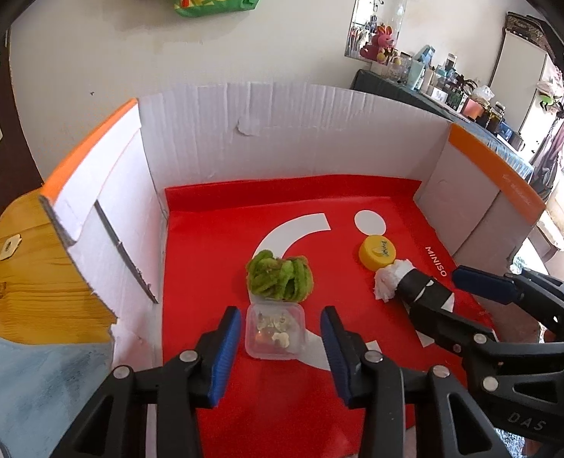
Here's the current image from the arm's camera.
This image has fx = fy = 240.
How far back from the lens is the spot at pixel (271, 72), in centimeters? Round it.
93 centimeters, roughly.
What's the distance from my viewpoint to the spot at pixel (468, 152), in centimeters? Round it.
Roughly 16 centimeters from the viewpoint.
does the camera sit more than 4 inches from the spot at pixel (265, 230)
Yes.
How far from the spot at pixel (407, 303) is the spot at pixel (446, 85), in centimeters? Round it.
About 134 centimeters, straight-line.
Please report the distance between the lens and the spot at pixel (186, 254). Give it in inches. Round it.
Close to 6 inches.
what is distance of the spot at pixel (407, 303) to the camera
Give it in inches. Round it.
Around 6 inches.
